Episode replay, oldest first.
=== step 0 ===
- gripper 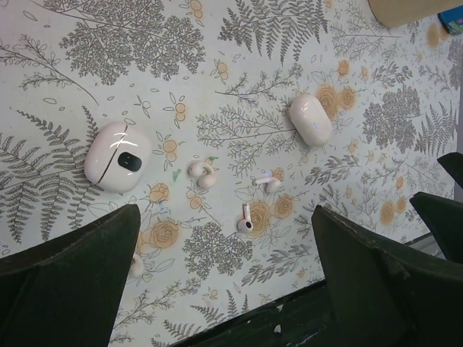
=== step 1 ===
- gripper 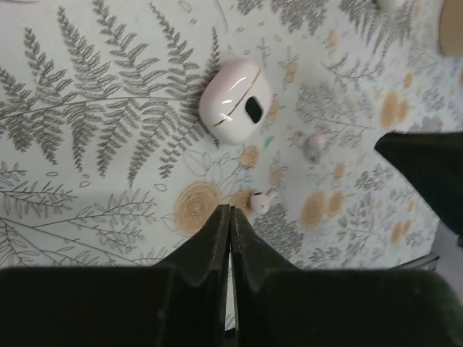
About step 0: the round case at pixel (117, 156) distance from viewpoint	9.0 in.
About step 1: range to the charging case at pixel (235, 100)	7.6 in.
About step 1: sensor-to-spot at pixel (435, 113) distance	19.5 in.
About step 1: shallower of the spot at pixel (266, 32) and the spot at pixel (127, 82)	The spot at pixel (127, 82).
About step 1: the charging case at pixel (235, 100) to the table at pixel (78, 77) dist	3.4 in.
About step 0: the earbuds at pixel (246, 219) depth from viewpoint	12.6 in.
